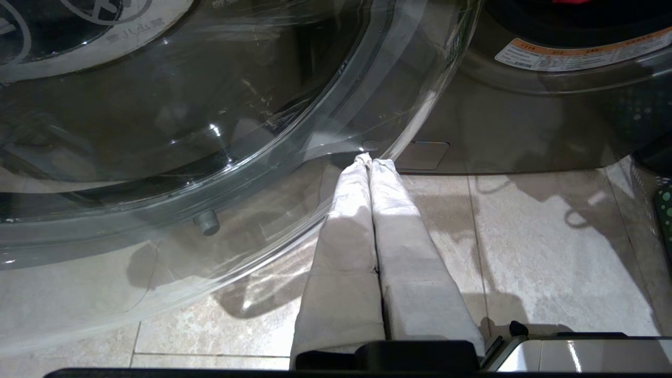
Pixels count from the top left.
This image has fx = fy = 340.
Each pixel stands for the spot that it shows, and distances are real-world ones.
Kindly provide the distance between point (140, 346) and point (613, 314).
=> 91.0cm.
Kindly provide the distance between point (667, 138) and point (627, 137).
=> 14.0cm.
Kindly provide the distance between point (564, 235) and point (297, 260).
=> 57.1cm.
